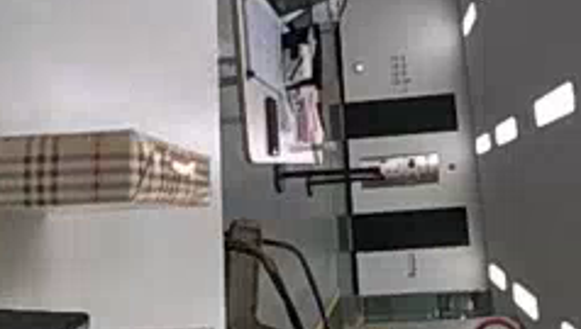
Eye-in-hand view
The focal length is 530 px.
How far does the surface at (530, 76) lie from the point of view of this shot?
5.72m

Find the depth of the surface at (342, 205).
9.38m

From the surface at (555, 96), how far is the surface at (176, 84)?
5.13m

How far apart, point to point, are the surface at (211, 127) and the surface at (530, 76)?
5.87m

